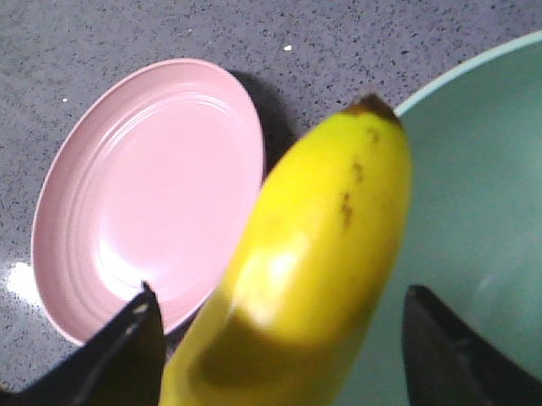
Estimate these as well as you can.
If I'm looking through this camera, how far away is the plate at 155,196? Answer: 36.3 centimetres
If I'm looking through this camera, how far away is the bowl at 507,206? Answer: 21.4 centimetres
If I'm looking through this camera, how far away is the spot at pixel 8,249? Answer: 43.6 centimetres
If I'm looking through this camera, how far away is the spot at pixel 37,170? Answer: 45.4 centimetres
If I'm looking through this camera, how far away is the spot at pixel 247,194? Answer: 31.6 centimetres
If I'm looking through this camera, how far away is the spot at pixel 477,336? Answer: 8.9 centimetres
